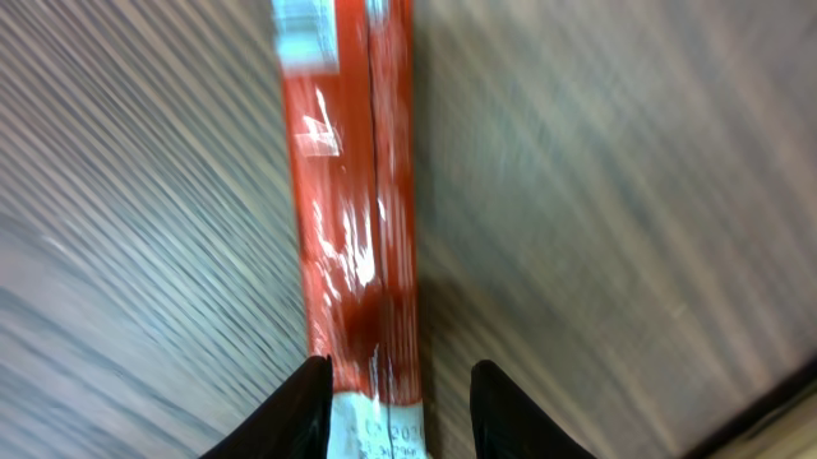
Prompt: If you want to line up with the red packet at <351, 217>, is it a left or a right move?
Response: left

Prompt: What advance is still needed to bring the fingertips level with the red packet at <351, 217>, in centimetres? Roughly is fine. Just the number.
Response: 2

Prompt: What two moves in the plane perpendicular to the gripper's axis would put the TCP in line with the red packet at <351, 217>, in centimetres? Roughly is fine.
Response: left by 1 and up by 3

